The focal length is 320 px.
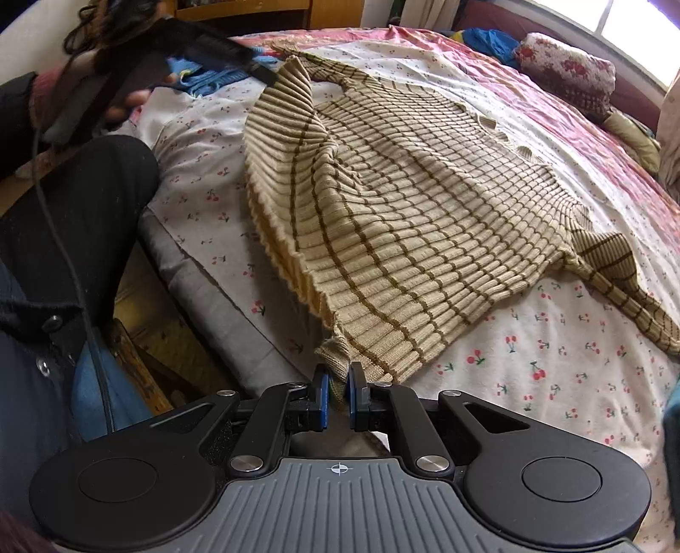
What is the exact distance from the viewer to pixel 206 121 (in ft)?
1.195

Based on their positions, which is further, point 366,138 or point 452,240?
point 366,138

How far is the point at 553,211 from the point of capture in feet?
1.069

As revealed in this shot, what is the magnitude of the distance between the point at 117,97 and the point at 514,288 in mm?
392

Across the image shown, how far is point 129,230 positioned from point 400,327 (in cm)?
30.1

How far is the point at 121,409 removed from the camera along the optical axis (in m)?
0.219

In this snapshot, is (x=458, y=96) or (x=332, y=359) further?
(x=458, y=96)

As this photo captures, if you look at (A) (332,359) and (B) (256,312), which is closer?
(A) (332,359)

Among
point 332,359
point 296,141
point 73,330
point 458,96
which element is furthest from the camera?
point 458,96

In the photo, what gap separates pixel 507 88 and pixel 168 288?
3.161 feet

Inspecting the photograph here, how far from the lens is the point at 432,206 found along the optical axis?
0.301 meters

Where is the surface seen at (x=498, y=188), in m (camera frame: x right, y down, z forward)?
(0.190, -0.126, 0.334)

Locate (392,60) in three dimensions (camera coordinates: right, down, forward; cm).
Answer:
(11.3, -51.2, 55.3)

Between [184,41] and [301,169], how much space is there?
0.168 m

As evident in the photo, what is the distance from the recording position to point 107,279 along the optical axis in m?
0.268

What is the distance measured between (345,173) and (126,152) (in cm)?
26.0

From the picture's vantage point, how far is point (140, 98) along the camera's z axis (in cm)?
20.5

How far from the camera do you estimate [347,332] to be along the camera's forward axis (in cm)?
20.7

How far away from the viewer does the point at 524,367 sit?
23.0 centimetres

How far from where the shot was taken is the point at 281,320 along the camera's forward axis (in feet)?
0.740

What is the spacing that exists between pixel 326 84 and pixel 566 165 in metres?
0.481

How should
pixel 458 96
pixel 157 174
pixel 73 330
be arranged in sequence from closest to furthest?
pixel 73 330, pixel 157 174, pixel 458 96

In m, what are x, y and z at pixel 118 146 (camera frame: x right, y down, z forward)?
(-0.258, -0.171, 0.272)
